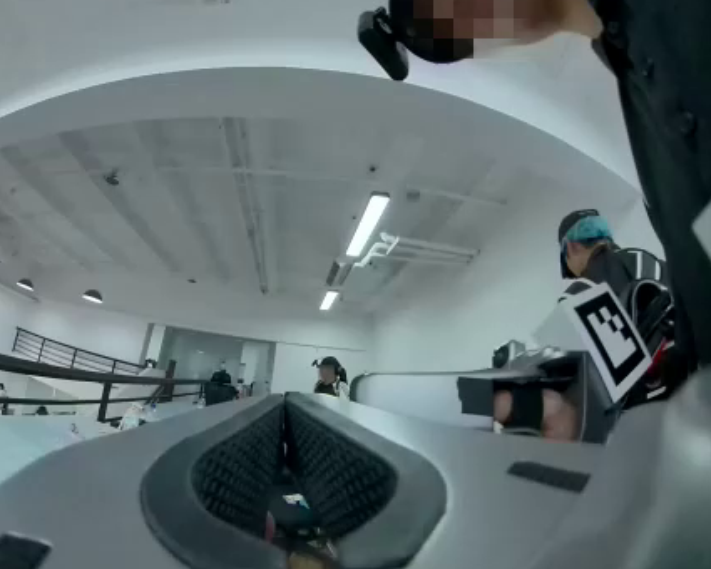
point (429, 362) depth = 3.974m.
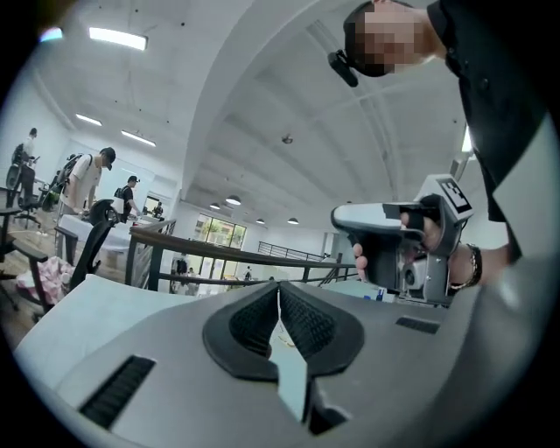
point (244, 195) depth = 7.110m.
